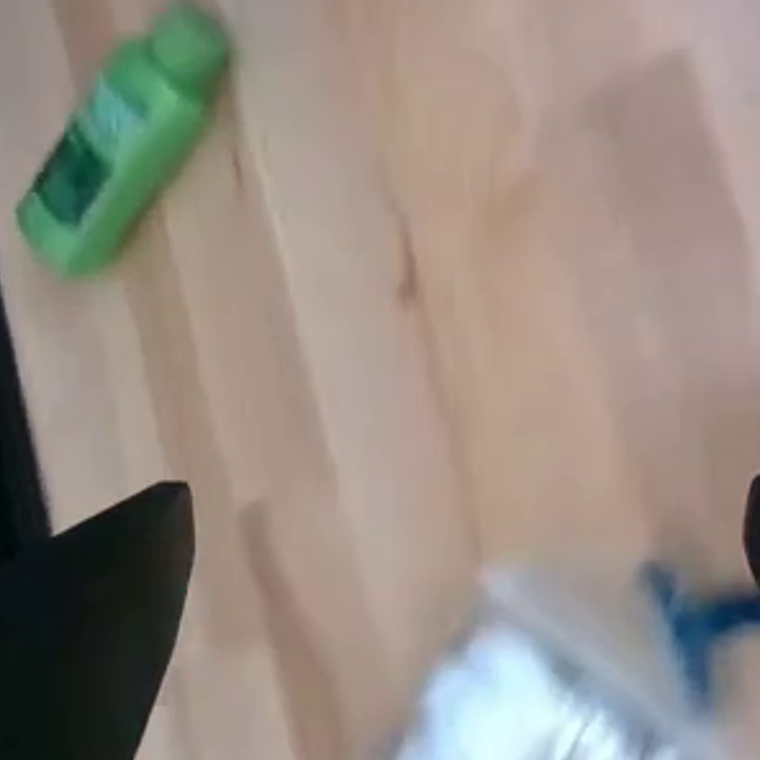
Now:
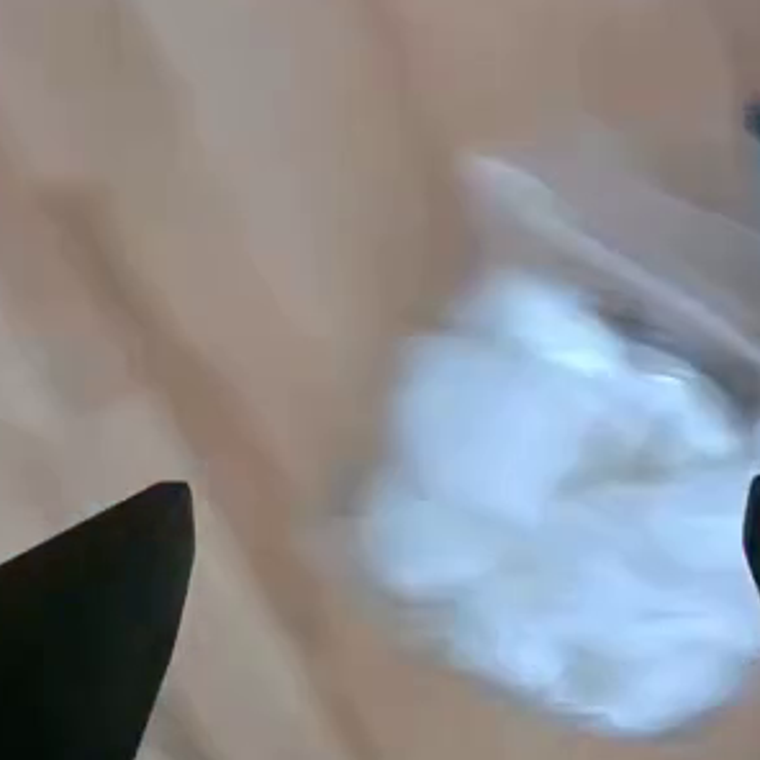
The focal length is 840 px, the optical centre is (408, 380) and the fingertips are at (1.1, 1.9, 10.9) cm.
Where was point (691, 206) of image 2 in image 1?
[607, 614]
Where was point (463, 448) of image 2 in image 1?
[459, 737]
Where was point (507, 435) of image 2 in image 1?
[486, 733]
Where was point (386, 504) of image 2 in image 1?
out of view
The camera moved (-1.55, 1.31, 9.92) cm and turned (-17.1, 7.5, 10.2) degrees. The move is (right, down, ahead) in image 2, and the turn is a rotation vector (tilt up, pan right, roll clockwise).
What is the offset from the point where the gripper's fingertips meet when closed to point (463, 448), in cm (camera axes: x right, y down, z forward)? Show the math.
Same point in image 1: (459, 737)
Lens distortion: small
Without the rotation = (459, 737) rotated by (17.1, -7.5, -10.2) degrees = (385, 464)
Parallax in x = 385 - 463 = -78 px
Pixels from centre = 385 - 408 = -23 px
Depth = (focal length * move right - pixels from centre * move ahead) / parallax = (840 * (-1.55) - (-23) * 9.92) / (-78) = (-1302 - (-228.16)) / (-78) = -1073.84 / (-78) = 13.8 cm
Right of the camera = (x - centre x) * depth / focal length = (463 - 408) * 13.8 / 840 = 0.9 cm
Down from the camera = (y - centre y) * depth / focal length = (448 - 380) * 13.8 / 840 = 1.1 cm
Offset = (right, down, depth) - fingertips = (0.9, 1.1, 13.8) - (1.1, 1.9, 10.9) = (-0.2, -0.8, 2.9) cm
Is that point where the fingertips would close? no
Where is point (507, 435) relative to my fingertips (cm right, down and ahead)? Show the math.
Same point in image 1: (486, 733)
Lens distortion: small
Without the rotation = (486, 733) rotated by (17.1, -7.5, -10.2) degrees = (409, 455)
Parallax in x = 409 - 507 = -98 px
Pixels from centre = 409 - 408 = 1 px
Depth = (focal length * move right - pixels from centre * move ahead) / parallax = (840 * (-1.55) - 1 * 9.92) / (-98) = (-1302 - 9.92) / (-98) = -1311.92 / (-98) = 13.4 cm
Right of the camera = (x - centre x) * depth / focal length = (507 - 408) * 13.4 / 840 = 1.6 cm
Down from the camera = (y - centre y) * depth / focal length = (435 - 380) * 13.4 / 840 = 0.9 cm
Offset = (right, down, depth) - fingertips = (1.6, 0.9, 13.4) - (1.1, 1.9, 10.9) = (0.5, -1.0, 2.5) cm
Is that point where the fingertips would close? no
